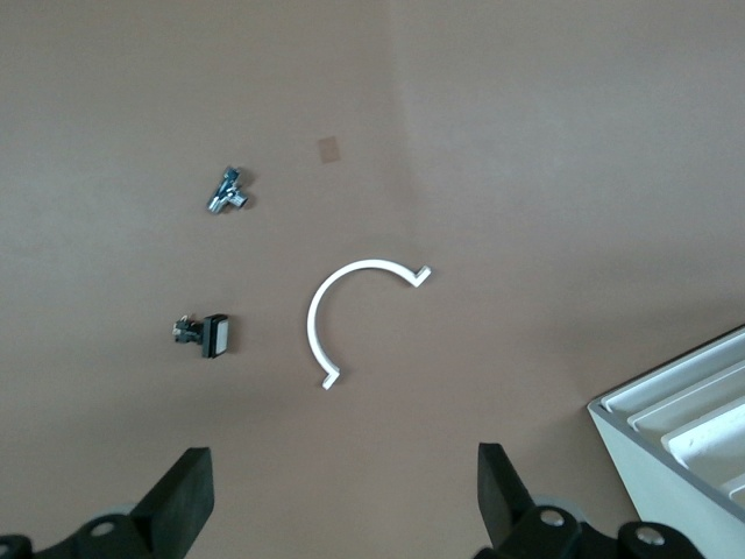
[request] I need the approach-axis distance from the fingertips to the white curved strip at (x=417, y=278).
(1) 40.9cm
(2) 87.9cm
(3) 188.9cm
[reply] 1
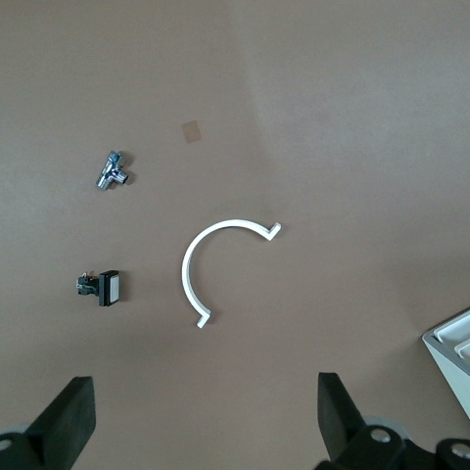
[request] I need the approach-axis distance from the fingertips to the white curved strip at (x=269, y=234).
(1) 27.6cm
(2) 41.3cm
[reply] 2
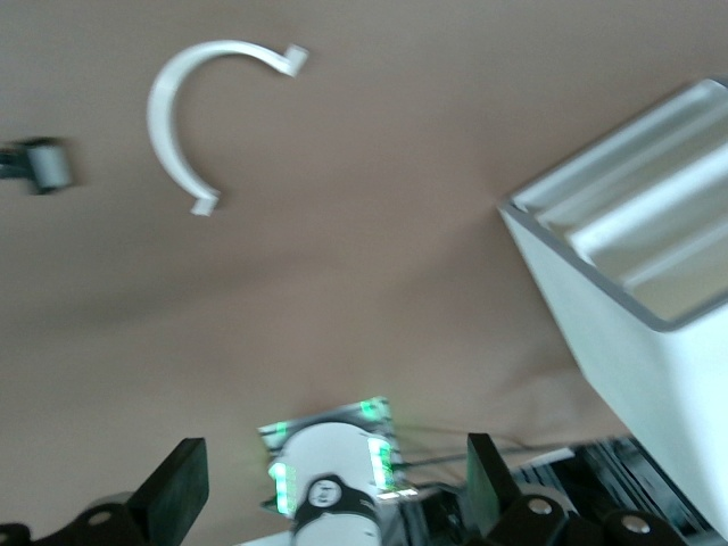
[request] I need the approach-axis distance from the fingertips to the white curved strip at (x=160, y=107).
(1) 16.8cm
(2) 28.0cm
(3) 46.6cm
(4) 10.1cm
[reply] 2
